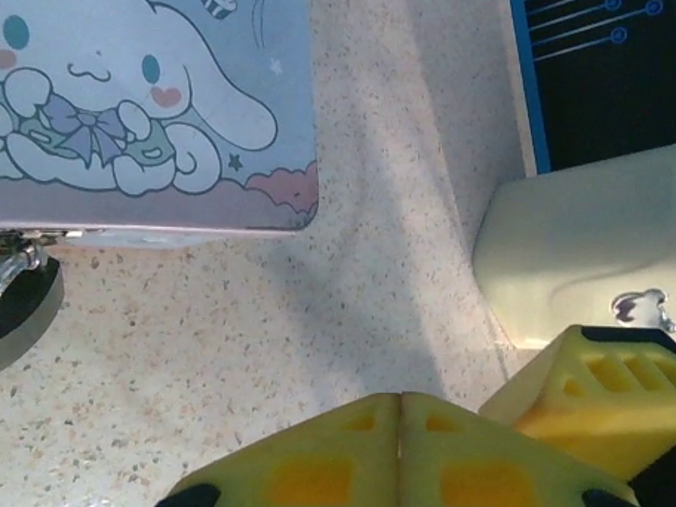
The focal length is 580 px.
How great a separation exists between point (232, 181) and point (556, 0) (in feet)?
1.950

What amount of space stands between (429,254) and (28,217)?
30.4 centimetres

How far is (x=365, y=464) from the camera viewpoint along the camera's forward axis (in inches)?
2.76

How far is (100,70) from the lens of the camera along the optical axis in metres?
0.153

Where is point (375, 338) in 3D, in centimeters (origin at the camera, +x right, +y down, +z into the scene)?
(2.4, 5.1, 35.2)

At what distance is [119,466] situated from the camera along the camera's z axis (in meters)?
0.227

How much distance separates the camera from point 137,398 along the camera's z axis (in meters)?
0.234

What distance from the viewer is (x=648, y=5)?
1.859ft

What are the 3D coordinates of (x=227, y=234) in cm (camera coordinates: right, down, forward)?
(-3.5, -0.6, 18.9)

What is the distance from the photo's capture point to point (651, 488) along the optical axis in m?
0.153

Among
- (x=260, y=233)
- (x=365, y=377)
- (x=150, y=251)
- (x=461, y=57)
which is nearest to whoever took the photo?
(x=260, y=233)

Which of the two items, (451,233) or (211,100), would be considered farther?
(451,233)

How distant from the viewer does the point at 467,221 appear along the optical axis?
46.0 centimetres

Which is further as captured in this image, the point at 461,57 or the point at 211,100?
the point at 461,57

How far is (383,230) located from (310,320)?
8.9 cm

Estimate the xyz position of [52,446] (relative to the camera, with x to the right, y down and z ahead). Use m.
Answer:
(-0.097, 0.066, 0.210)

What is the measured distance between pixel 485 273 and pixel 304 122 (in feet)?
0.929

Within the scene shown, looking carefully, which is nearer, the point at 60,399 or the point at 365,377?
the point at 60,399

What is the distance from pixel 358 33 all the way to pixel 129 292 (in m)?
0.229

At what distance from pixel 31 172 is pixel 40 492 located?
122mm

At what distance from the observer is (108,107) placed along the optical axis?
0.154 m

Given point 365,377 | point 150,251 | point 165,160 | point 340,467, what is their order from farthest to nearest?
point 365,377, point 150,251, point 165,160, point 340,467

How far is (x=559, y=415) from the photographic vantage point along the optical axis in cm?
11.2
